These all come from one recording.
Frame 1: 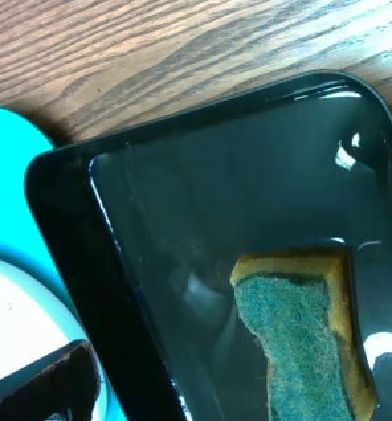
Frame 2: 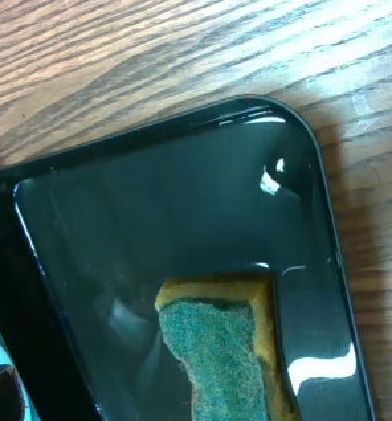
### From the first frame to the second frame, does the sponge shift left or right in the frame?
left

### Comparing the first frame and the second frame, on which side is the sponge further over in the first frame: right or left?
right

